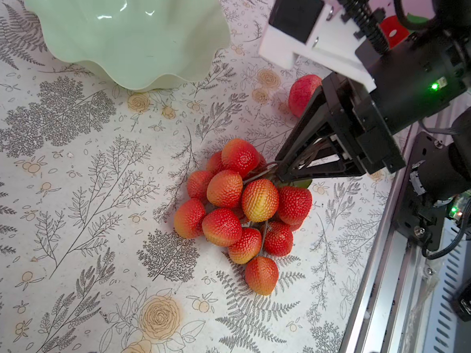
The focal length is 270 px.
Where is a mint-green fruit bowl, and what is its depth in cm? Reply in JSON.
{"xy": [133, 18], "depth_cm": 37.6}
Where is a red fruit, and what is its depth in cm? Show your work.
Position in the image: (221, 225)
Endpoints: (212, 211), (231, 244)
Apparent span = √((231 - 212)² + (244 - 211)²) = 38 px
Physical span ≈ 3.5 cm
Distance from the camera = focal length × physical span / apparent span = 270 × 3.5 / 38 = 24.9 cm
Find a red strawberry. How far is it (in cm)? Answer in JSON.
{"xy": [189, 215], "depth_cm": 28.0}
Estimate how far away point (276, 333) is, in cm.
28.4
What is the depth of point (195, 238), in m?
0.300
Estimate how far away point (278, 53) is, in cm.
17.8
